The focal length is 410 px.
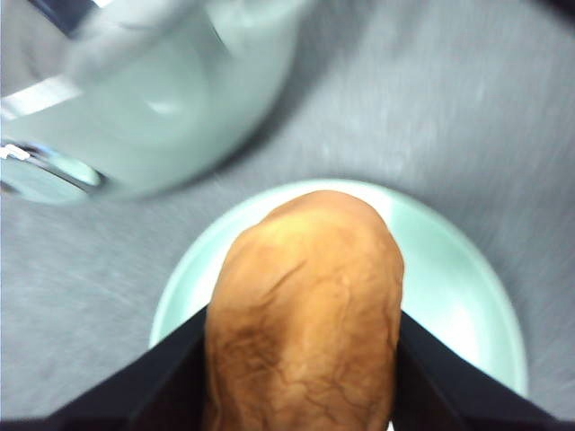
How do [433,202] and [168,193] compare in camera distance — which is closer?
[433,202]

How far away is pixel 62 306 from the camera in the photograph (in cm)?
28.0

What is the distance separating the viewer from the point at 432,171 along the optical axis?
26.2cm

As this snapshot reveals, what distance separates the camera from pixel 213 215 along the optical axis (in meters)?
0.279

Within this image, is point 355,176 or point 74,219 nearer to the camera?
point 355,176

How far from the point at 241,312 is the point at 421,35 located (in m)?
0.266

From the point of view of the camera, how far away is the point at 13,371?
0.898 ft

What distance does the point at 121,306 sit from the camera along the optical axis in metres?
0.273

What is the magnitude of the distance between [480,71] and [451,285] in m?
0.146

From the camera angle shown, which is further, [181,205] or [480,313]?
[181,205]

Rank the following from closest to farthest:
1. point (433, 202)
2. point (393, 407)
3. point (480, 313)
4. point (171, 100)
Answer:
point (393, 407) < point (171, 100) < point (480, 313) < point (433, 202)

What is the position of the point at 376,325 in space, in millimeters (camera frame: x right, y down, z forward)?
(18, 25, 90)

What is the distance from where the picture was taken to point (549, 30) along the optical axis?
0.898ft

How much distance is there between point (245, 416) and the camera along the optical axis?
8.2cm

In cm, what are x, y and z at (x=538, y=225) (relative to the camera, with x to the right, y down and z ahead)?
(14.6, 0.7, 24.5)

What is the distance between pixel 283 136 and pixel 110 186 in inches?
4.60

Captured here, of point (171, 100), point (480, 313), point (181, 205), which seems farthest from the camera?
point (181, 205)

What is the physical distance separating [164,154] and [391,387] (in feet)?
0.574

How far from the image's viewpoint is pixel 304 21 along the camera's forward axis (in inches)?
11.96

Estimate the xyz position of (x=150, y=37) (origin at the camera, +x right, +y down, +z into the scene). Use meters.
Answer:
(-0.057, -0.070, 0.161)

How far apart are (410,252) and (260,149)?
0.122 m

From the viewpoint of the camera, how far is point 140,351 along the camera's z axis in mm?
264

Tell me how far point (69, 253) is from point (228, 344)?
0.247 meters
